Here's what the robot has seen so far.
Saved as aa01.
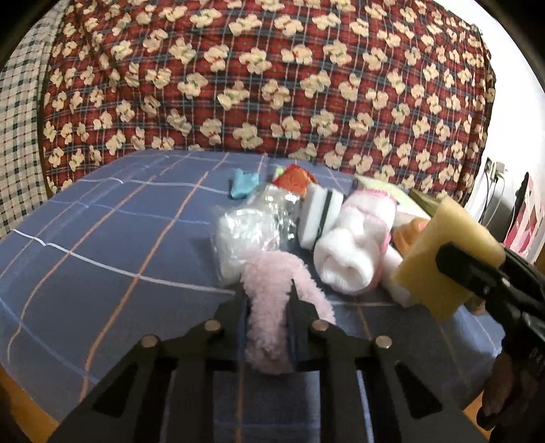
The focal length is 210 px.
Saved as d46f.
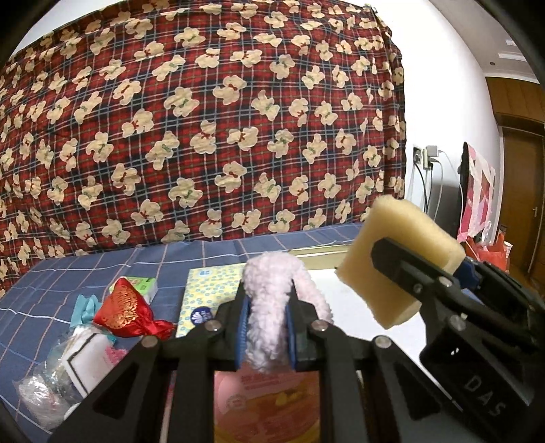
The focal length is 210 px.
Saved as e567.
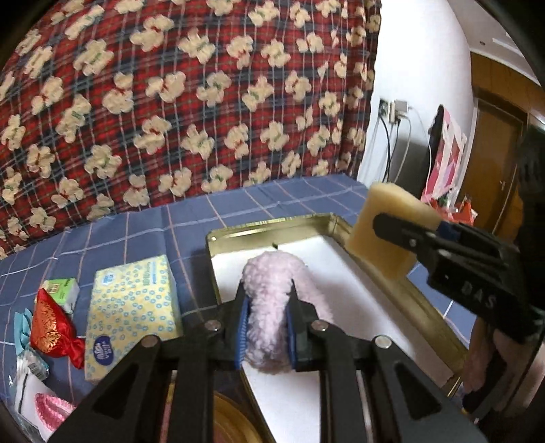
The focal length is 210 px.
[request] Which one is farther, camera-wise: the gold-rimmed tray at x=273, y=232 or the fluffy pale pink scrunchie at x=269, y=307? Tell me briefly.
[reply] The gold-rimmed tray.
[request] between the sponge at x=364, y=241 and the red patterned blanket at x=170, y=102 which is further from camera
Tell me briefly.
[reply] The red patterned blanket sits farther back.
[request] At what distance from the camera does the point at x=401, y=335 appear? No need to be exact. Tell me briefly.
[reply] Approximately 18 cm.
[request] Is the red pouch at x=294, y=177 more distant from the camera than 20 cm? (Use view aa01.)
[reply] yes
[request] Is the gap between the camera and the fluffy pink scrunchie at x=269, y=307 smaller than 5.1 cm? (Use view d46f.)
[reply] no
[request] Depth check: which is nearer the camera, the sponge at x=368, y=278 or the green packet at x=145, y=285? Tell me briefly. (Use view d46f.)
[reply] It's the sponge.
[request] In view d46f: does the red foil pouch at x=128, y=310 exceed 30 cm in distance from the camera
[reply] no
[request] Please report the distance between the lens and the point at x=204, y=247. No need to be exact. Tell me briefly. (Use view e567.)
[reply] The point at x=204, y=247 sits about 30 cm away.
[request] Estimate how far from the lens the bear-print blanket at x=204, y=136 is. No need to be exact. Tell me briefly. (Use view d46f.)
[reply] About 40 cm from the camera.
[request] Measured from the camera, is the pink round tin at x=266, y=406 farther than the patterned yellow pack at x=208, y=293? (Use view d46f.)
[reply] no
